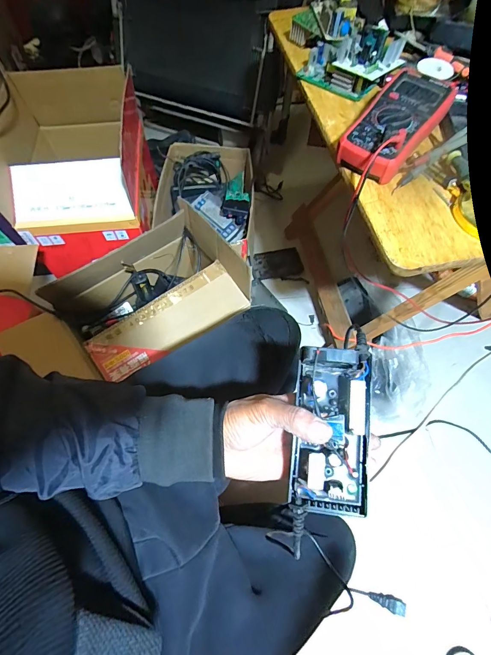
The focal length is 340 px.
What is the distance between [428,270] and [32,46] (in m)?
1.58

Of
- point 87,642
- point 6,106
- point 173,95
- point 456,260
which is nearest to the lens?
point 87,642

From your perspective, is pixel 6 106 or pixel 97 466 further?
pixel 6 106

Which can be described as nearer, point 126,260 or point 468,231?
point 468,231

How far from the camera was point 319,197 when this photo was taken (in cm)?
100.1

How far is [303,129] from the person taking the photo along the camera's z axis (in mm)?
1293

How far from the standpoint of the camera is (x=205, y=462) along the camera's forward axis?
1.046 ft

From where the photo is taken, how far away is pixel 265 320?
519 millimetres

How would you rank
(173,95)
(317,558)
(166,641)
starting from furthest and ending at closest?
(173,95) > (317,558) > (166,641)

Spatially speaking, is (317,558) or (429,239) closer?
(429,239)

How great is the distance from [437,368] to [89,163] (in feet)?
3.31

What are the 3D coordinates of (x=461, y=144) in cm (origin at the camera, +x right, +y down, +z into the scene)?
(28.4, -24.0, 44.3)

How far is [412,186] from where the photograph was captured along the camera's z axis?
1.486 feet

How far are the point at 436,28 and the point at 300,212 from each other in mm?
537

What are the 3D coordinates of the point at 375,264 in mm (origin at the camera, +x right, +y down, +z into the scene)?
(402, -194, 1044)

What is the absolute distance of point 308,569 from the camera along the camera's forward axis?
1.543 ft

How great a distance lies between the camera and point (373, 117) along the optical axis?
1.492ft

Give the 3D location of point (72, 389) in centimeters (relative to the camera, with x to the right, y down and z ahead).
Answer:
(-16.5, 5.9, 32.2)

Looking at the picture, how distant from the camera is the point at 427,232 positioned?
1.379 feet

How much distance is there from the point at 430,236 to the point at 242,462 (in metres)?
0.35

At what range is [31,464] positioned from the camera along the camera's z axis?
0.29 metres

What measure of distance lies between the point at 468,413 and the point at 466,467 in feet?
0.44

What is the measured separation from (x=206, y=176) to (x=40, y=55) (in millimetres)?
848
